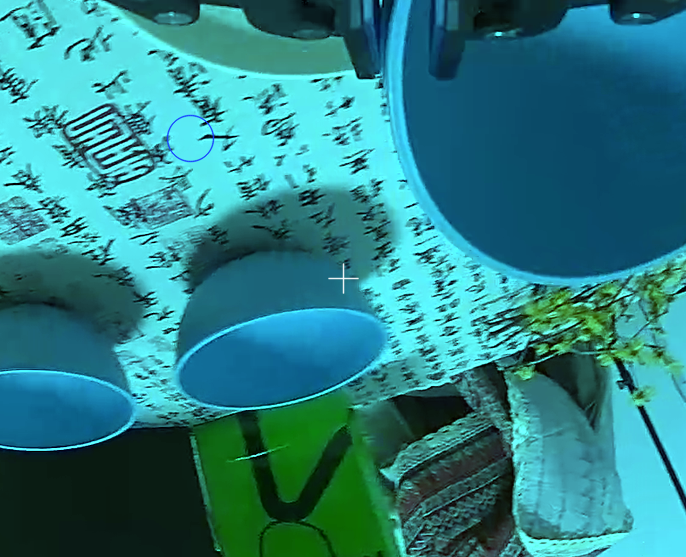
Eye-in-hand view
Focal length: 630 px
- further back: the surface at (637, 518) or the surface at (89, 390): the surface at (637, 518)
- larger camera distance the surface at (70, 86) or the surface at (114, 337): the surface at (114, 337)
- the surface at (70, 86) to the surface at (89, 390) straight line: 27.7 cm
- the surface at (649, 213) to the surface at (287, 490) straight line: 54.1 cm
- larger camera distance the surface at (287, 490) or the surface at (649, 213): the surface at (287, 490)
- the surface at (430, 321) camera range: 61.7 cm
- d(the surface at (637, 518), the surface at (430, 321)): 145.9 cm
